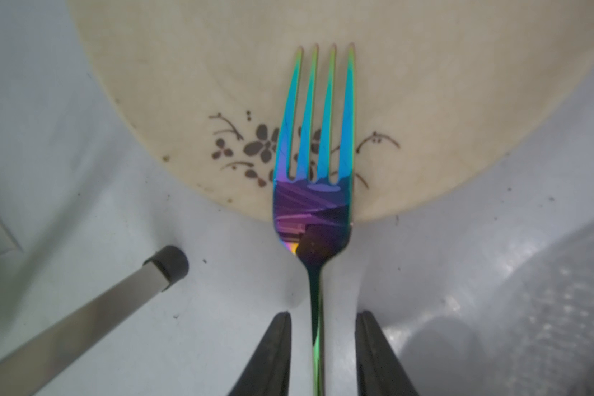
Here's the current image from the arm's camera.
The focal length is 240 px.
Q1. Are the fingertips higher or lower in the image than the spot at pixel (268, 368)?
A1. higher

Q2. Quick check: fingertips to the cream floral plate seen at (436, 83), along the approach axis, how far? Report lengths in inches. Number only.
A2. 0.9

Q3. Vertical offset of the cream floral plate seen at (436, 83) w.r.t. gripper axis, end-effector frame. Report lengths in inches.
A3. up by 3.2

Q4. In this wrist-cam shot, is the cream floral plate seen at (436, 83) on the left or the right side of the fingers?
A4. right

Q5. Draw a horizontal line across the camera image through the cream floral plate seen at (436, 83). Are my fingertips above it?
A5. no

